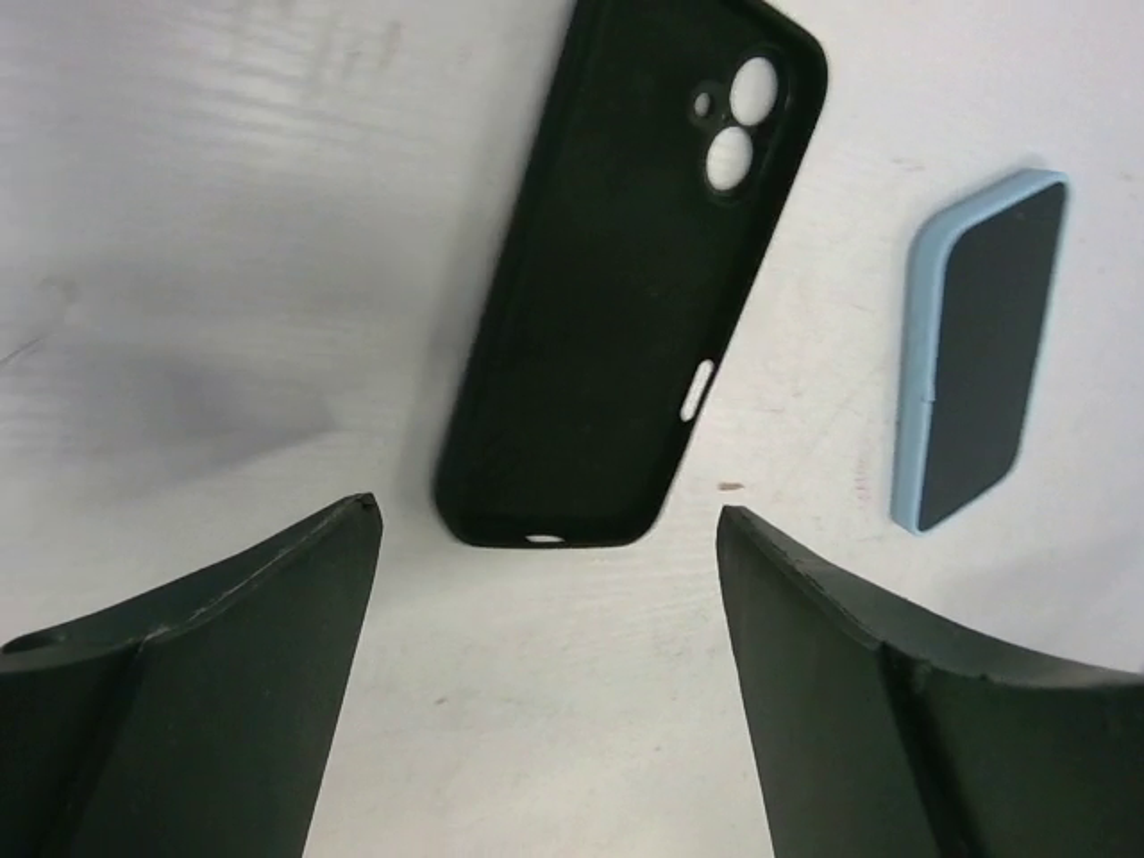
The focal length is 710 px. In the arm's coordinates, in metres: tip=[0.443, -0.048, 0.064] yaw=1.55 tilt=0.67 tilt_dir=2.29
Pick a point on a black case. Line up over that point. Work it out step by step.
Black case: pixel (630, 263)
Spot straight below the gripper: (464, 436)
Gap right in the picture: about 0.048 m
Gap up in the picture: about 0.041 m
Picture right, in the arm's axes = (cos(yaw), sin(yaw)) = (cos(1.55), sin(1.55)) = (0.021, 1.000)
Picture up, in the arm's axes = (-sin(yaw), cos(yaw)) = (-1.000, 0.021)
Move = gap right * picture right + gap up * picture up = 0.048 * (0.021, 1.000) + 0.041 * (-1.000, 0.021) = (-0.040, 0.049) m
New position = tip + move = (0.443, -0.048) + (-0.040, 0.049) = (0.403, 0.001) m
Length of the move = sqrt((-0.040)^2 + 0.049^2) = 0.063 m
Lined up already (within 0.02 m)? 0.063 >= 0.02, so no
